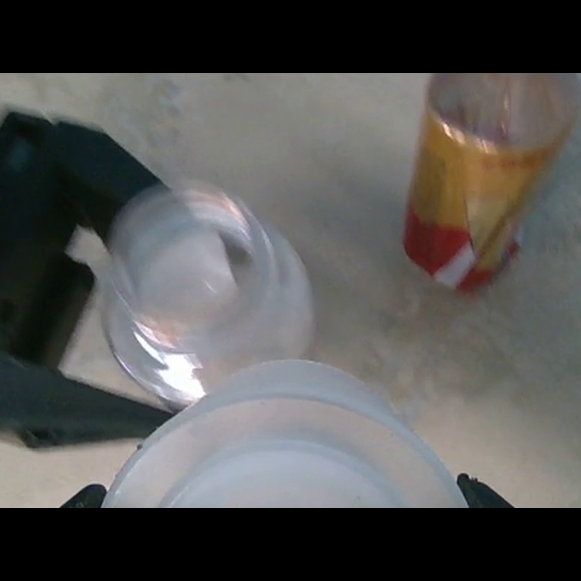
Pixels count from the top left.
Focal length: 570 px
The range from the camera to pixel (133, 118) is 46.9 centimetres.
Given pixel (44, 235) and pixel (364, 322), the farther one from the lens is pixel (364, 322).
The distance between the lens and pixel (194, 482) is 7.7 centimetres.
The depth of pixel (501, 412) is 33.0 centimetres.
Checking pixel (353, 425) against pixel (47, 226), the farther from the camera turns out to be pixel (47, 226).
